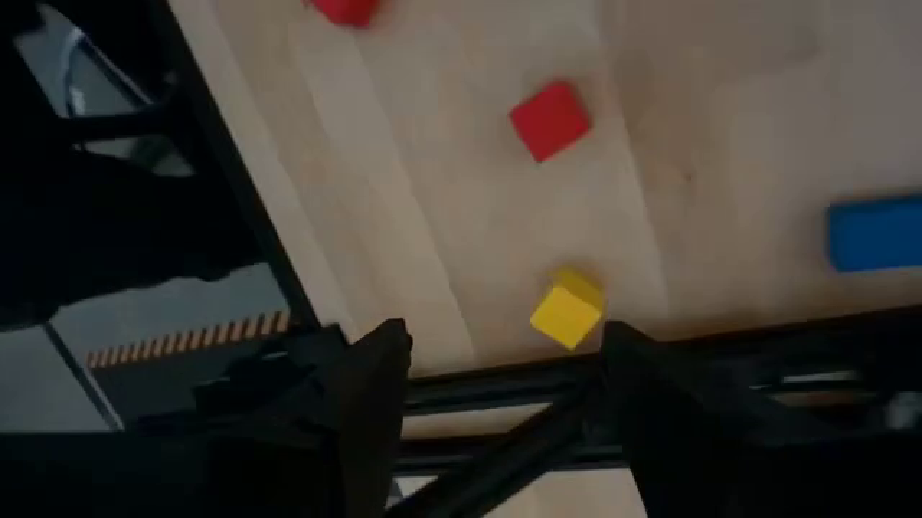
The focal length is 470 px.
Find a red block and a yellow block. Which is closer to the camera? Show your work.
Red block: pixel (549, 117), depth ≈ 22.3 cm
Yellow block: pixel (568, 314), depth ≈ 25.6 cm
Depths: 22.3 < 25.6
Answer: red block
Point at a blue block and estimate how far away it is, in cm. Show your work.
Position in the image: (875, 228)
Opposite edges: (872, 201), (879, 267)
Span in the image = sqrt((879 - 872)^2 + (267 - 201)^2) = 66 px
True span ≈ 3.1 cm
Depth = focal length * true span / span in the image = 470 * 3.1 / 66 = 22.1 cm
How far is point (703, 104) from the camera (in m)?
0.227
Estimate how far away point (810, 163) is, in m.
0.221
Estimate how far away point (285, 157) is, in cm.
31.6
